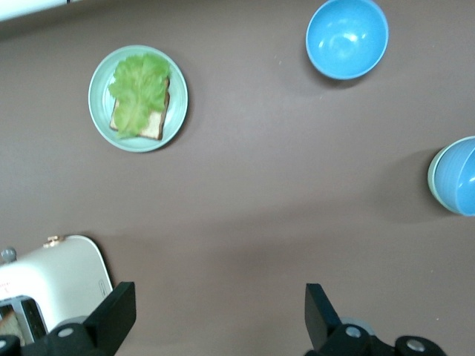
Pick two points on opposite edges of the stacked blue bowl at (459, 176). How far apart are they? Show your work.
True span ≈ 11.5 cm
Edges: (451, 144), (451, 211)
Apparent span = 211 - 144 = 67 px
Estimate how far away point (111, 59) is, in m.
0.565
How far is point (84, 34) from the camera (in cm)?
57.4
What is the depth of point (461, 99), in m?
0.518
